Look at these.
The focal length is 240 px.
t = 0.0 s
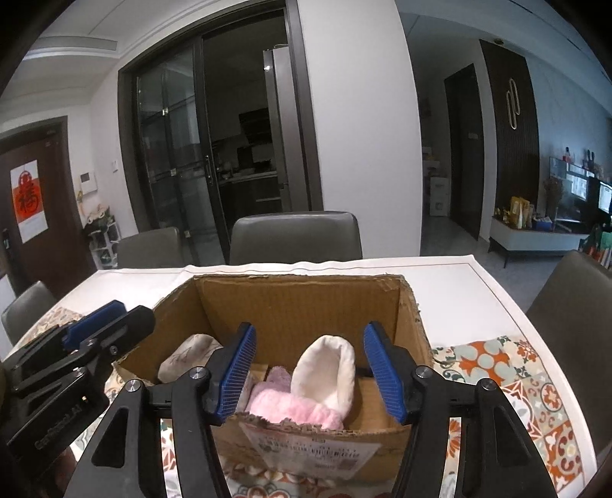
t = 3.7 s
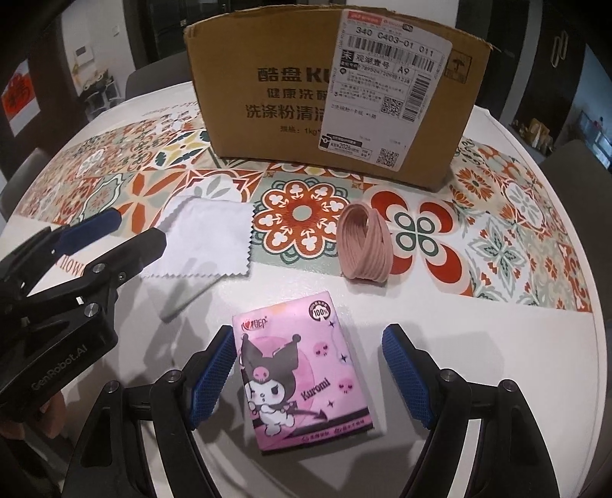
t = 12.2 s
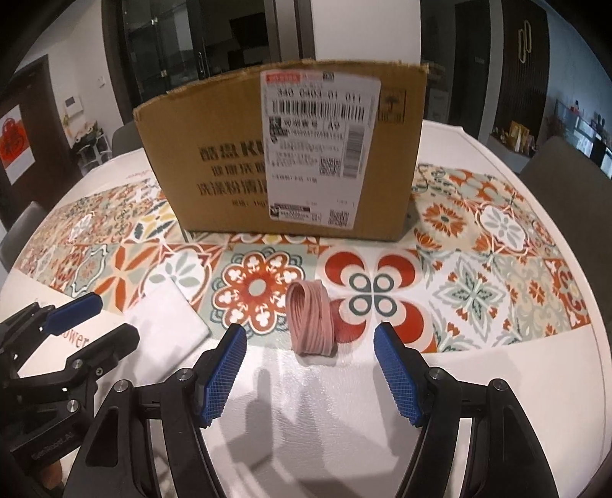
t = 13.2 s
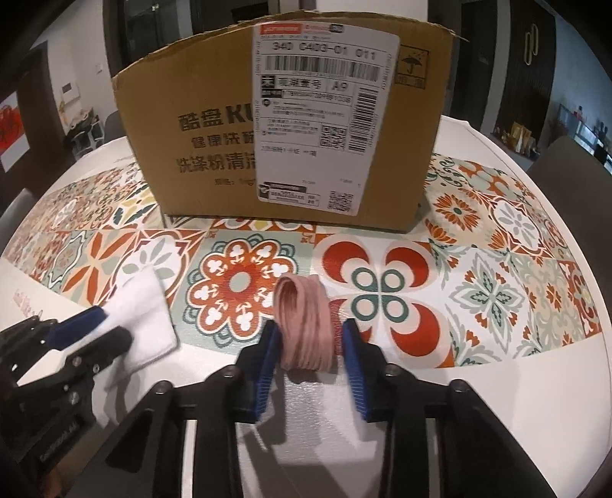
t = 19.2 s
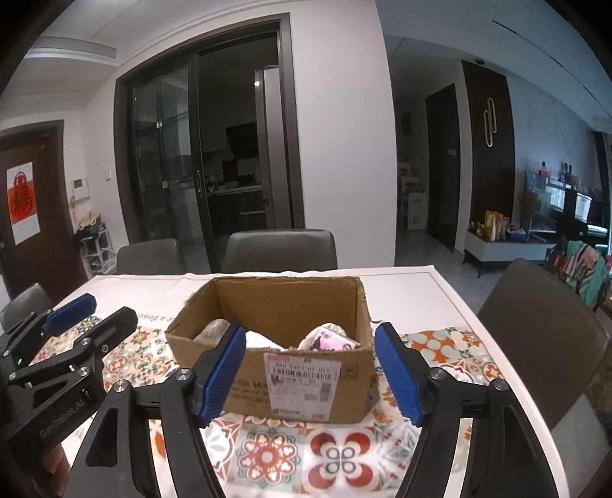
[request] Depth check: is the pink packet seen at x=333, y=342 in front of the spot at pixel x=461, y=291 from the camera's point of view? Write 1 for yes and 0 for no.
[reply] 1
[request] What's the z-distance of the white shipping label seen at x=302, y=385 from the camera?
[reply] Maybe 22.5 cm.
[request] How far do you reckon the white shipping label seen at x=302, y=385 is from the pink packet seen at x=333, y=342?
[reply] My estimate is 6.9 cm.
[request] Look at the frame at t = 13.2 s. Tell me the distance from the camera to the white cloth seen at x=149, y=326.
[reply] Roughly 12.8 cm from the viewpoint.
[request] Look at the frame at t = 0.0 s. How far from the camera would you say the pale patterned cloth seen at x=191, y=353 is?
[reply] That's 20.5 cm.
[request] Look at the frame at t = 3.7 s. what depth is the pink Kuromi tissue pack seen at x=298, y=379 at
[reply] Roughly 9.3 cm from the viewpoint.
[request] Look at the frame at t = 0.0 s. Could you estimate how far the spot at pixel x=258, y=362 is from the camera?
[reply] 28.6 cm, roughly.
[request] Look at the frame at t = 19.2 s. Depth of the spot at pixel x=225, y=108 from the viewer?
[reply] About 290.3 cm.
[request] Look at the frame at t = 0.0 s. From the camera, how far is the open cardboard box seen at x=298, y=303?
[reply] Depth: 23.1 cm.
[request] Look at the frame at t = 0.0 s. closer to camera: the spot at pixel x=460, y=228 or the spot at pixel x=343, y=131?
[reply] The spot at pixel x=343, y=131 is in front.
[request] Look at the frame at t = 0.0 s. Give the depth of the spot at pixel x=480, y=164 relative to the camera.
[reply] The spot at pixel x=480, y=164 sits about 194.2 cm away.
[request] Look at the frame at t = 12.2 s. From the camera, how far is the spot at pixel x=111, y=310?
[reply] I'd say 17.7 cm.
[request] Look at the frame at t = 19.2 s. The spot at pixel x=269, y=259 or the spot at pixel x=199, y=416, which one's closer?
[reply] The spot at pixel x=199, y=416, by the look of it.
